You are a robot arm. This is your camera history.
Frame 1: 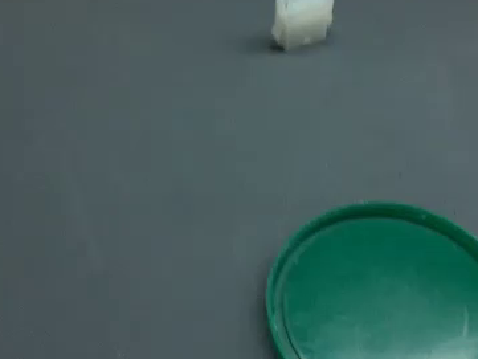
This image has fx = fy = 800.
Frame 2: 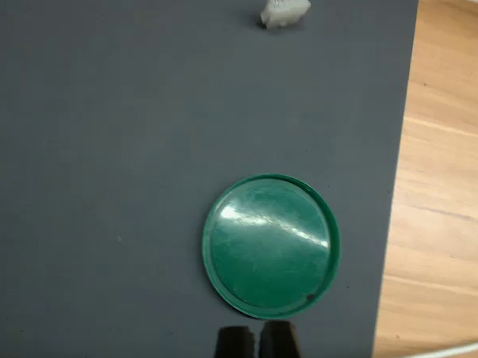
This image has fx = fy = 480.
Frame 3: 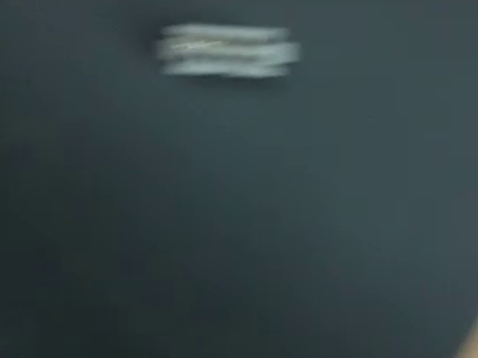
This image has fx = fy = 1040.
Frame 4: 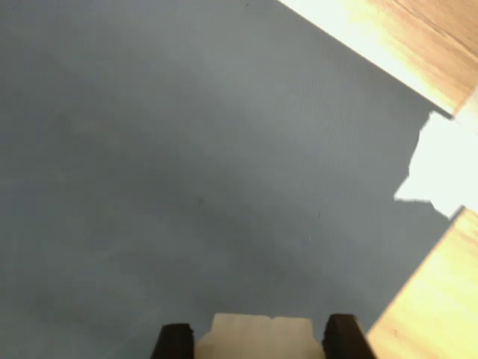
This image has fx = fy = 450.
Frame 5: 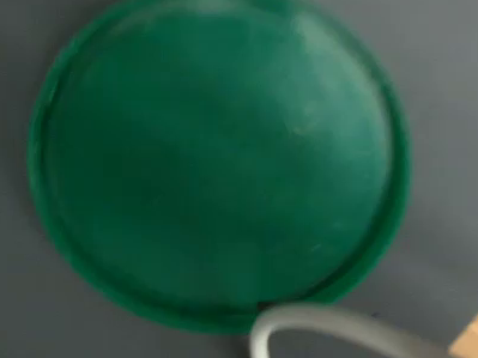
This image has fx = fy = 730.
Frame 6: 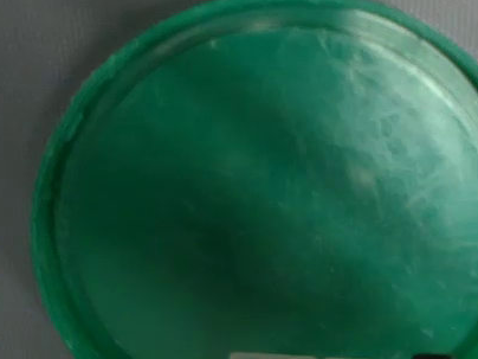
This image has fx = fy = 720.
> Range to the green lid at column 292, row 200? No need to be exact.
5 in.
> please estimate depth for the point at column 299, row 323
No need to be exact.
5 in.
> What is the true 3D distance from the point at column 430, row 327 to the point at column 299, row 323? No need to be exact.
1 in.
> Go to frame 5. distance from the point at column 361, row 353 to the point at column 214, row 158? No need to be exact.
3 in.
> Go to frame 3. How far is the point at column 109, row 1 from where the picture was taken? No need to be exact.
11 in.
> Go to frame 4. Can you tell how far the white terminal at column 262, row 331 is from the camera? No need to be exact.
4 in.
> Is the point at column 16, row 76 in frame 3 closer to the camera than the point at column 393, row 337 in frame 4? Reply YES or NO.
NO.
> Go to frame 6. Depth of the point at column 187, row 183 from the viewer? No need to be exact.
5 in.
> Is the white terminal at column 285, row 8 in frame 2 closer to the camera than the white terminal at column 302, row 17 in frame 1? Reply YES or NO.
YES.
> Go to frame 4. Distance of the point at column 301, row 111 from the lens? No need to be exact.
8 in.
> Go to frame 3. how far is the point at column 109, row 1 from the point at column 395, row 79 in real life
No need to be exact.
3 in.
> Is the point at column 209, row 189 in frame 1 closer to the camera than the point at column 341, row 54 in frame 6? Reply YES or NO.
NO.
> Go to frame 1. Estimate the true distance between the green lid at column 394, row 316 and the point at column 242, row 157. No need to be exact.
4 in.
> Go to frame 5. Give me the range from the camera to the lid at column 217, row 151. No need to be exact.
7 in.
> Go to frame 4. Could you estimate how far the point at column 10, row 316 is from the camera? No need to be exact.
9 in.
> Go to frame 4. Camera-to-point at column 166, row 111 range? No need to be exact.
8 in.
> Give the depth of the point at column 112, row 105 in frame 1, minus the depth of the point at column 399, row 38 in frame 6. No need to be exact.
9 in.
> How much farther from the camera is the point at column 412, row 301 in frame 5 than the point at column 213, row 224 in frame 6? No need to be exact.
2 in.
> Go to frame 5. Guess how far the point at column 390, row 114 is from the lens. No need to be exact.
7 in.
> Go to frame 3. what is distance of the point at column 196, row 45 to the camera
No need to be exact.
10 in.
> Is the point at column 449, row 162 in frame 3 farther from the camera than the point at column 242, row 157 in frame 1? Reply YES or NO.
NO.
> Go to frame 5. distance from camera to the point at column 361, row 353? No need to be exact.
8 in.
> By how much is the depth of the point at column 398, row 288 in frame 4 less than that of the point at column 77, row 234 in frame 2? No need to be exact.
2 in.
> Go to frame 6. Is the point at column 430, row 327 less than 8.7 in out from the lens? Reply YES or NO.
YES.
